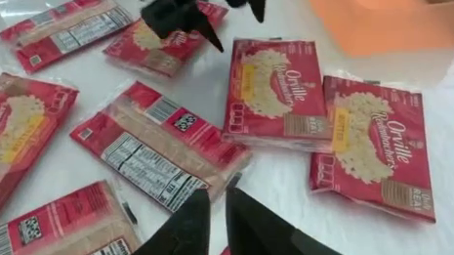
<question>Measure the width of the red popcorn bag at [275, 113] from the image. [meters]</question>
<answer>Maybe 0.103 meters.</answer>
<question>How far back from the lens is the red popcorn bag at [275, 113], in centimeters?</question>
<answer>The camera is 33.0 centimeters from the red popcorn bag at [275, 113].</answer>
